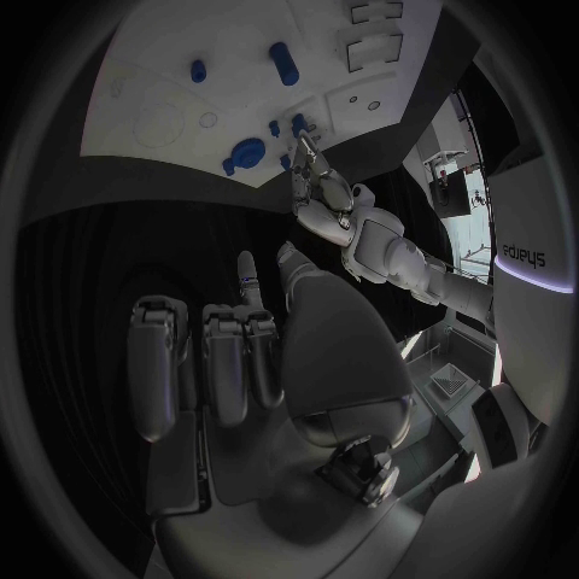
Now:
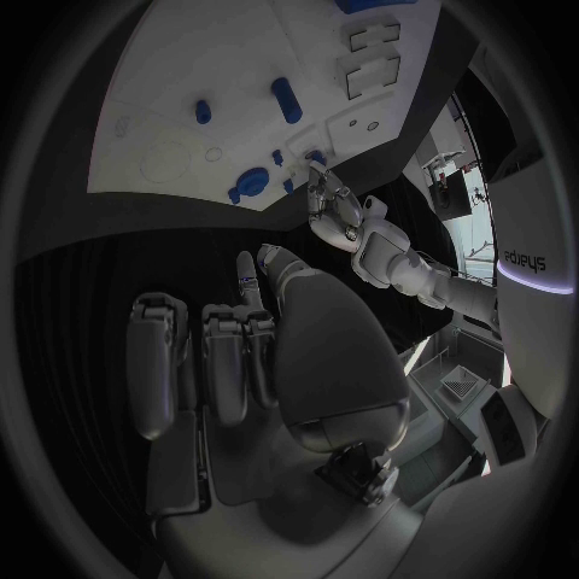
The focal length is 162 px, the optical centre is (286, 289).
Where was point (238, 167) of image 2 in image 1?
[233, 135]
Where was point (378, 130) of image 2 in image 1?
[379, 111]
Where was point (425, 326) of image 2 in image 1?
[417, 321]
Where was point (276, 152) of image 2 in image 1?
[273, 123]
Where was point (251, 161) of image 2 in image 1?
[247, 129]
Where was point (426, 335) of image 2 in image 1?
[418, 330]
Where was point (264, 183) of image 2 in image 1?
[260, 156]
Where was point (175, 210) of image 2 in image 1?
[167, 179]
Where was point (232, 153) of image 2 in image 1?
[227, 120]
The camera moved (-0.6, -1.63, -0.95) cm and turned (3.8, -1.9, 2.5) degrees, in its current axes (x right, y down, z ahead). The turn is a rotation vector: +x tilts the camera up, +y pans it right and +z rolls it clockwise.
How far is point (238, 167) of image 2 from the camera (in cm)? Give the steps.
Match in image 1: (233, 135)
Lens distortion: too large to triangulate
Depth ≈ 21.9 cm
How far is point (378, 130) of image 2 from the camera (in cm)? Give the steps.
Match in image 1: (379, 111)
Lens distortion: too large to triangulate
Depth ≈ 21.9 cm
